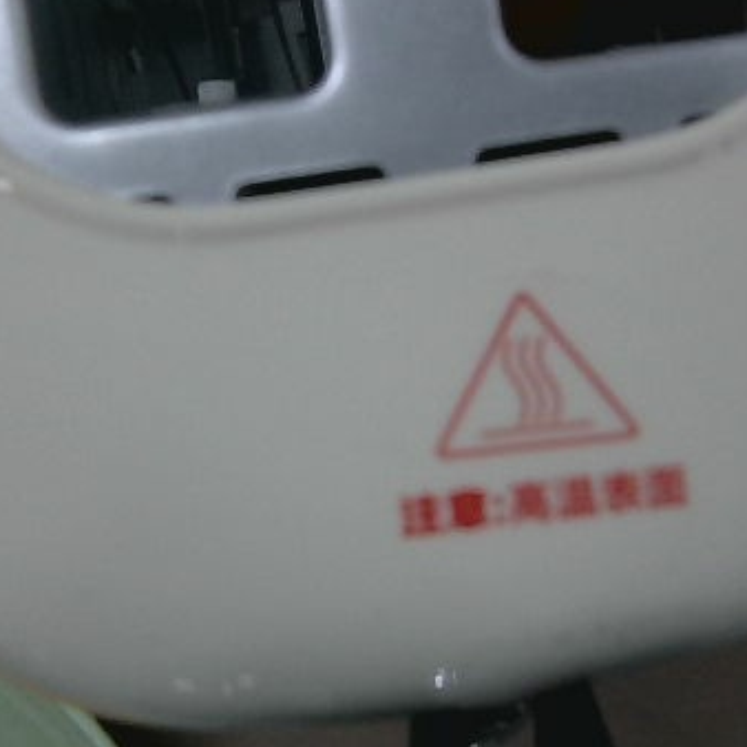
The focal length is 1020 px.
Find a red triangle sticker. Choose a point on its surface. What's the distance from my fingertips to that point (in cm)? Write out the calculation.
Where the fingertips would meet: at (497, 737), depth ≈ 16.0 cm
Red triangle sticker: at (535, 394), depth ≈ 9.0 cm
Forward = object depth - fingertip depth = 9.0 - 16.0 = -7.0 cm
Right of the fingertips ≈ -0.1 cm
Down from the fingertips ≈ -5.6 cm
Distance = √(forward² + right² + down²) = √((-7.0)² + (-0.1)² + (-5.6)²) = 9.0 cm
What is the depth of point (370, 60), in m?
0.094
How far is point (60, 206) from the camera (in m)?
0.088
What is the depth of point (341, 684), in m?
0.093
